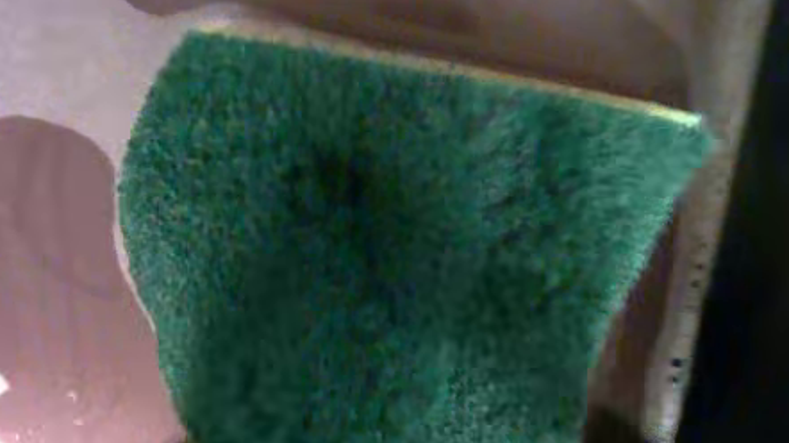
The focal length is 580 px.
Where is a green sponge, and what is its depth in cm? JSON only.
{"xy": [393, 211], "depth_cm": 7.4}
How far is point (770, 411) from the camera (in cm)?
9.1
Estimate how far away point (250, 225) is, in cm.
7.4
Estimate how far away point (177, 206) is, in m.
0.073
